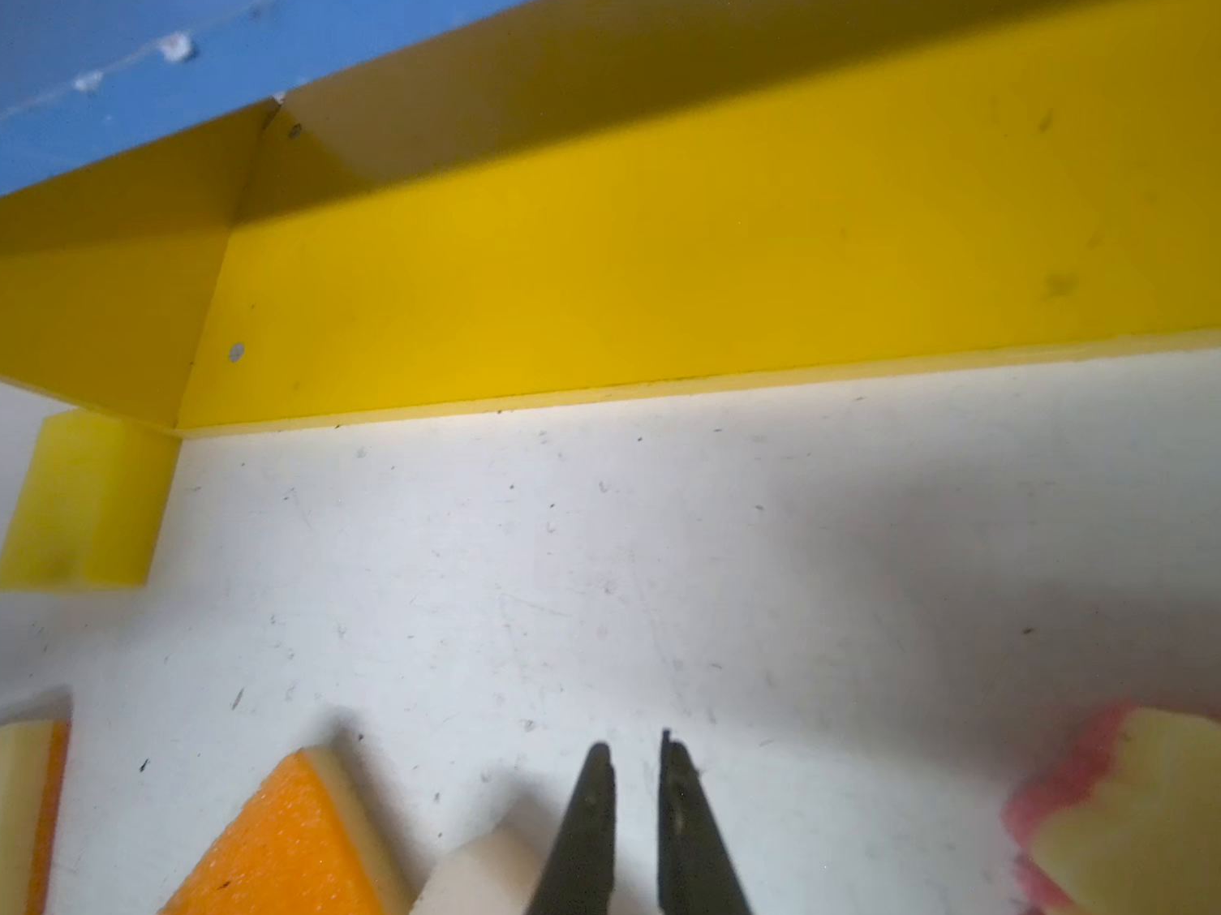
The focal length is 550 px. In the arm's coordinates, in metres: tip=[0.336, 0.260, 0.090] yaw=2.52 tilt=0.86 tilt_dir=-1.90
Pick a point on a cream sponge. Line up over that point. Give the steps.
Cream sponge: pixel (482, 888)
Spot straight below the gripper: (715, 725)
Offset right in the picture ≈ -0.064 m
Offset up in the picture ≈ -0.038 m
Picture right, in the arm's axes = (cos(yaw), sin(yaw)) = (cos(2.52), sin(2.52)) = (-0.813, 0.582)
Picture up, in the arm's axes = (-sin(yaw), cos(yaw)) = (-0.582, -0.813)
Move = offset right × picture right + offset up × picture up = -0.064 × (-0.813, 0.582) + (-0.038) × (-0.582, -0.813) = (0.074, -0.006) m
Target = tip + move = (0.336, 0.260) + (0.074, -0.006) = (0.410, 0.254) m
Distance to move = √(0.074² + (-0.006)²) = 0.074 m
Lined up before moving (within 0.02 m)? 0.074 ≥ 0.02, so no
